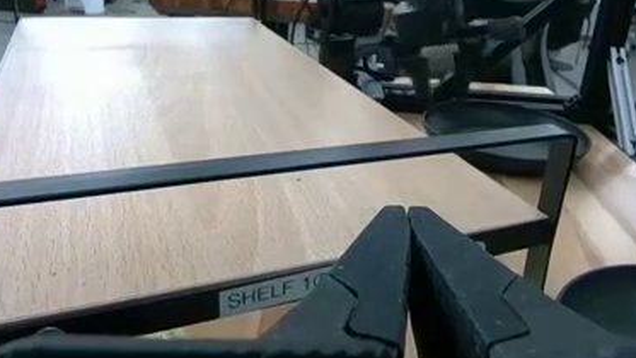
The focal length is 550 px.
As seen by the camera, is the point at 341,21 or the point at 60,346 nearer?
the point at 60,346

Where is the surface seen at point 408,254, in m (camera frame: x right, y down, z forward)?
(0.014, 0.011, 0.084)

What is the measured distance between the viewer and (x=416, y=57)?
61.2 centimetres

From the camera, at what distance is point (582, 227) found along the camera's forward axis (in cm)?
51.4

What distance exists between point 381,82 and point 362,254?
0.748 m

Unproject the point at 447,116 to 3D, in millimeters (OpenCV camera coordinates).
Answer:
(175, -84, 730)

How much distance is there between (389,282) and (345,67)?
2.284 feet

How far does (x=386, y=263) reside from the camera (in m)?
0.078

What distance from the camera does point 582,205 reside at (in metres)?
0.556

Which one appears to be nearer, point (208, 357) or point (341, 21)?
point (208, 357)

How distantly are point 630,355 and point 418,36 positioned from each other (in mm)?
575

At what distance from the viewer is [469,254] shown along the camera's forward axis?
81 mm

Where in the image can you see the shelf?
[154,116]

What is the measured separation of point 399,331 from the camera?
61 millimetres

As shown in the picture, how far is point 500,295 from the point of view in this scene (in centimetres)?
6.8

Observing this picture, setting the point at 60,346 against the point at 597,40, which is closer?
the point at 60,346

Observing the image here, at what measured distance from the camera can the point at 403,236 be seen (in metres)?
0.089

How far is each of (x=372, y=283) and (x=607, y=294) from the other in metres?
0.373
